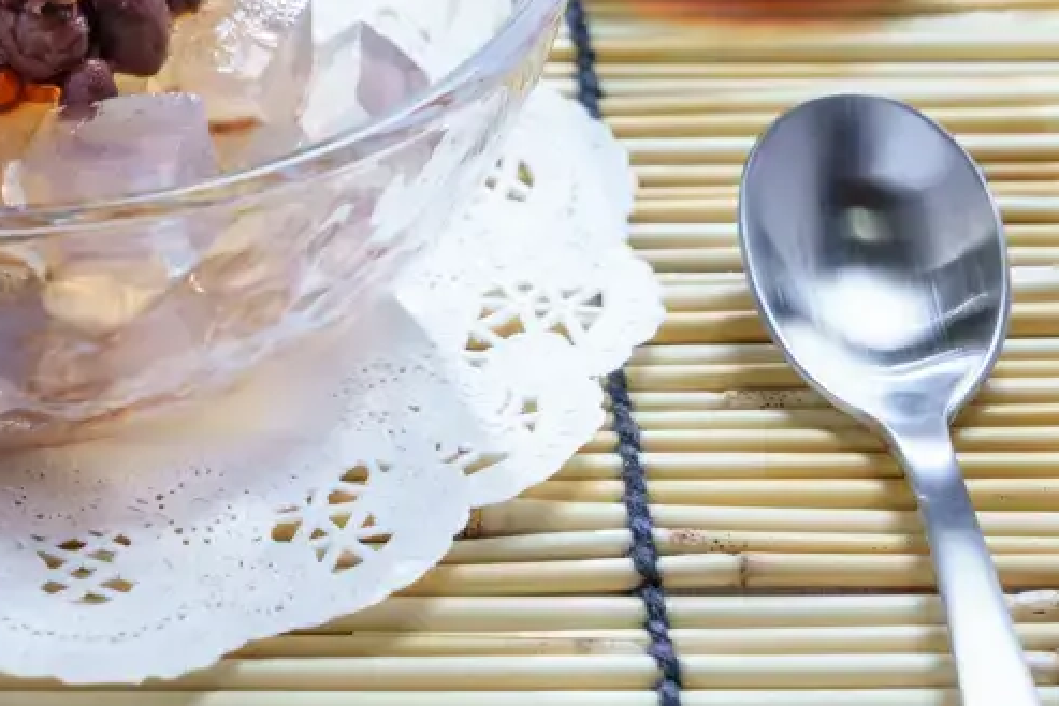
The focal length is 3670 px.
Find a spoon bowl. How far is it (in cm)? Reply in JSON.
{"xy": [877, 258], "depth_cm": 41.8}
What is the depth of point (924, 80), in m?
0.467
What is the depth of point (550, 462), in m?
0.391
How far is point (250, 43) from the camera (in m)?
0.408
